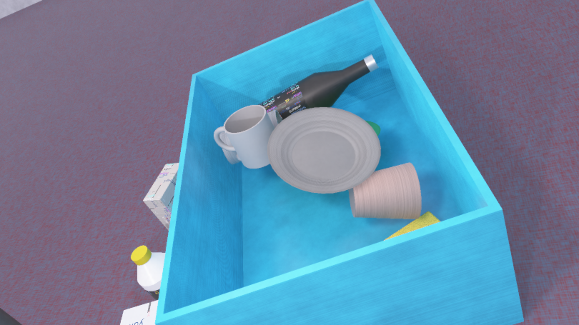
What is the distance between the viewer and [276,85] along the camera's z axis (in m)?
1.050

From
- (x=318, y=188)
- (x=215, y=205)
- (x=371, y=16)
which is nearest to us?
(x=318, y=188)

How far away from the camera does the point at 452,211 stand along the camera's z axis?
78.3 centimetres

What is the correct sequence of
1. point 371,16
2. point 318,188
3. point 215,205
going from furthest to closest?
point 371,16
point 215,205
point 318,188

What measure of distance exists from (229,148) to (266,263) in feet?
0.702

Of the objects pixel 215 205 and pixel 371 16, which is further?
pixel 371 16

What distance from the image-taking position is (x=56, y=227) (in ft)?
4.039

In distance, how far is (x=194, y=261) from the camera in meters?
0.696

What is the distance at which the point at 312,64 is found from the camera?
3.368ft

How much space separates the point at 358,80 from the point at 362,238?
392 mm

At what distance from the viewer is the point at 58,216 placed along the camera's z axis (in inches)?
49.76

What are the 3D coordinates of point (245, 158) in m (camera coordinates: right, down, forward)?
(-0.075, -0.007, 0.828)

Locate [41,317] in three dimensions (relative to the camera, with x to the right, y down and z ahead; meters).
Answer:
(-0.510, 0.320, 0.998)

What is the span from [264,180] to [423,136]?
0.341 metres

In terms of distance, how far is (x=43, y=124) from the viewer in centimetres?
179.3

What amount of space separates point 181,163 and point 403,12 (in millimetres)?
831

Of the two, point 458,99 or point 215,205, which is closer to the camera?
point 215,205

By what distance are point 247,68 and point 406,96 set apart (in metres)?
0.332

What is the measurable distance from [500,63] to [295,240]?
0.560 meters

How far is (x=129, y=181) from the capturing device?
1.254 metres

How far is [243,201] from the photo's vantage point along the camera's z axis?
1.006 metres

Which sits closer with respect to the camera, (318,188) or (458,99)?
(318,188)

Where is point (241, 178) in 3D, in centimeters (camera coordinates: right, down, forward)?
(-10.5, 3.6, 105.8)
